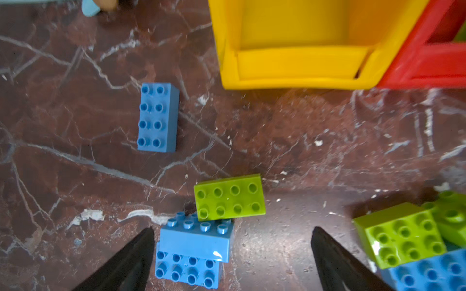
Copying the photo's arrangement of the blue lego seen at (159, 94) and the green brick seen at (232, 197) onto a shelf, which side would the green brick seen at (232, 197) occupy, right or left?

Right

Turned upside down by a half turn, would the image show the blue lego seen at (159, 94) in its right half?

Yes

